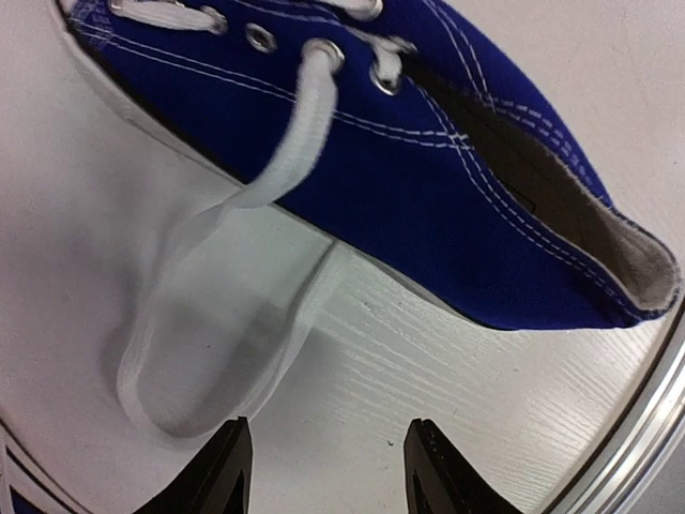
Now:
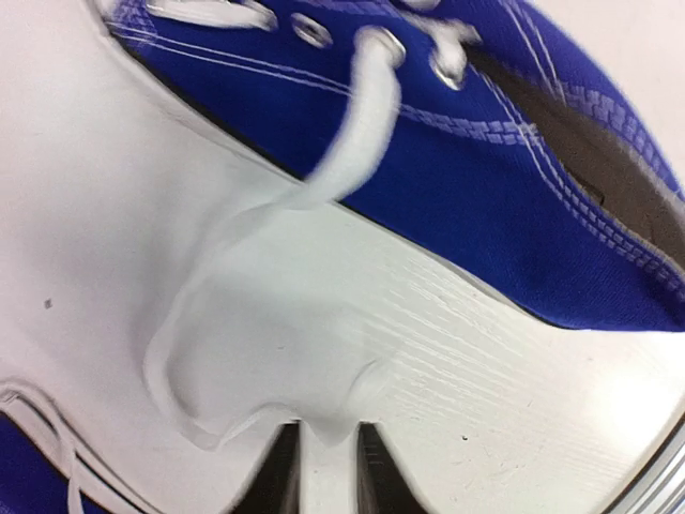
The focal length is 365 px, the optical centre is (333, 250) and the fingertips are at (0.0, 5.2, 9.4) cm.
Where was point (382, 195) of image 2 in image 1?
[321, 198]
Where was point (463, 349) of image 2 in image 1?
[388, 355]
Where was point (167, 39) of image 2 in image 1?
[123, 38]
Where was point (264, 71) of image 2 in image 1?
[214, 74]
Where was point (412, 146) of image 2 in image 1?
[350, 151]
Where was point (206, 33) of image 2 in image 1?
[160, 35]
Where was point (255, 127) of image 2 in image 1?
[204, 131]
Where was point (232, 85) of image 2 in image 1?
[183, 87]
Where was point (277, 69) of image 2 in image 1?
[226, 73]
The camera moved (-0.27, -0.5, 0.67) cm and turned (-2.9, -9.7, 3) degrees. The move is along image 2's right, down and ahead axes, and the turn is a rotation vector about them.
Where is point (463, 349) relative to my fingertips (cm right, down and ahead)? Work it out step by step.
Same point in image 1: (388, 355)
Lens distortion: too large to triangulate
Depth by eye ≈ 13.5 cm
Right of the camera ≈ 5.2 cm
Down from the camera ≈ 3.9 cm
From the fingertips = (right, down, depth) − fingertips = (5.2, 3.9, 13.5) − (0.0, 5.2, 9.4) = (5.2, -1.3, 4.1) cm
Between the fingers? no
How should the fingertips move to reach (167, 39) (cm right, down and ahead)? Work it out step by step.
Same point in image 1: (123, 38)
Lens distortion: too large to triangulate
Depth by eye ≈ 11.0 cm
Right of the camera ≈ -6.1 cm
Down from the camera ≈ -7.8 cm
From the fingertips = (right, down, depth) − fingertips = (-6.1, -7.8, 11.0) − (0.0, 5.2, 9.4) = (-6.1, -13.0, 1.6) cm
Between the fingers? no
